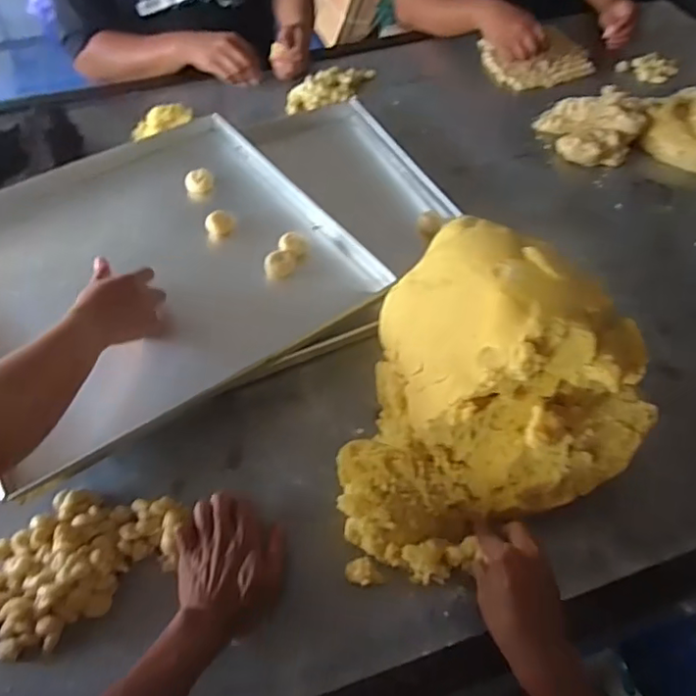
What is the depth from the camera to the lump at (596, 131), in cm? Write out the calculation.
Opposite edges: (531, 126), (646, 126)
Physical size across the line of sight ≈ 20.3 cm
Size in the image = 646 - 531 = 115 px
Focal length ≈ 580 px
Distance from the camera = focal length * physical size / size in the image = 580 * 20.3 / 115 = 102.4 cm
